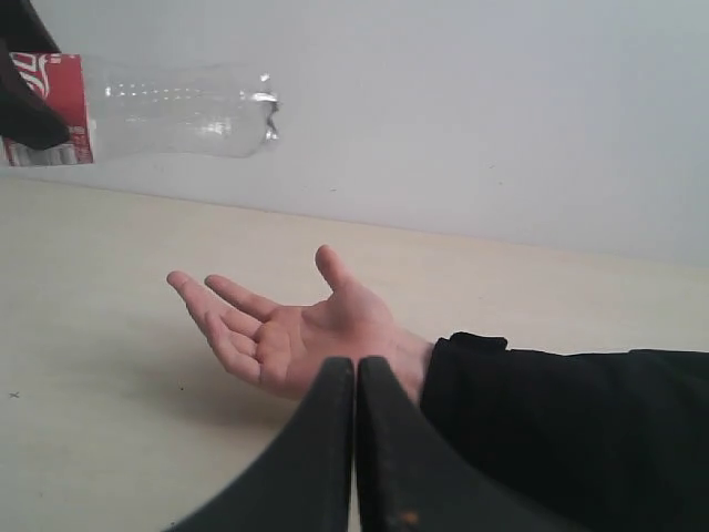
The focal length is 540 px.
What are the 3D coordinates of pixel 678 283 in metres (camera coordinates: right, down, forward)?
(0.380, 0.045, 0.644)

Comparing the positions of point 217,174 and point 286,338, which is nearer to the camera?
point 286,338

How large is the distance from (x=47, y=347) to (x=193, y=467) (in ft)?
0.618

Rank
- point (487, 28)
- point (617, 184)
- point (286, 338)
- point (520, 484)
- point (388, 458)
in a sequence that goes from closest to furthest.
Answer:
1. point (388, 458)
2. point (520, 484)
3. point (286, 338)
4. point (487, 28)
5. point (617, 184)

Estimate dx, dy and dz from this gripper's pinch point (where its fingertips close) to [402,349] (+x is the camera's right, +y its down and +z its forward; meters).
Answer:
(0.027, 0.027, 0.195)

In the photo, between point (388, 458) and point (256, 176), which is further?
point (256, 176)

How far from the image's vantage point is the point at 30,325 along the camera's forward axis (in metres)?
0.494

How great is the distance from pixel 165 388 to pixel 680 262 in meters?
0.601

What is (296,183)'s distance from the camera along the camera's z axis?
0.704 m

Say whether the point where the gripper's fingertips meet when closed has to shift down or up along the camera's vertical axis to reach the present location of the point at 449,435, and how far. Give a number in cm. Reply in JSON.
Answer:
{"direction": "down", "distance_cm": 6.4}

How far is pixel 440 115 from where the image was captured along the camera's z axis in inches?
24.76

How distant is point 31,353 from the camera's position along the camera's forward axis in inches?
18.24

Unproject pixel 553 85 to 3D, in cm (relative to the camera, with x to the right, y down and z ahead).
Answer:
(21.6, -17.1, 59.2)

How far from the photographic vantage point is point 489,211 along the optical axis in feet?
2.224

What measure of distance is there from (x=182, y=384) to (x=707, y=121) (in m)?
0.586

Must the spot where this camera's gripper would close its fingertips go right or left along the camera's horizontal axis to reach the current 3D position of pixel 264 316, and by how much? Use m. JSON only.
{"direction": "left", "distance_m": 0.062}

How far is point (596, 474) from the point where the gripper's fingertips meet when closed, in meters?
0.181

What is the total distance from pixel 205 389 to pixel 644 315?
449mm

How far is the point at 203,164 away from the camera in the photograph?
0.714 meters

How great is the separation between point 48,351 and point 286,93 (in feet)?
1.216

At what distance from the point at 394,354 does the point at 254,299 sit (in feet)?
0.386

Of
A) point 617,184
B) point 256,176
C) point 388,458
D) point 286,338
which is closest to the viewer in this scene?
point 388,458

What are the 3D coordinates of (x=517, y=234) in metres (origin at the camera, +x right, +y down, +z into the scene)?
(0.207, -0.013, 0.687)

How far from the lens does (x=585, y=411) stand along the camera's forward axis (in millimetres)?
260

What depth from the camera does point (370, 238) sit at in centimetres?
68.4

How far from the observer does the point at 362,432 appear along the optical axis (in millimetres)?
99

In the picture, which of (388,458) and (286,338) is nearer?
(388,458)
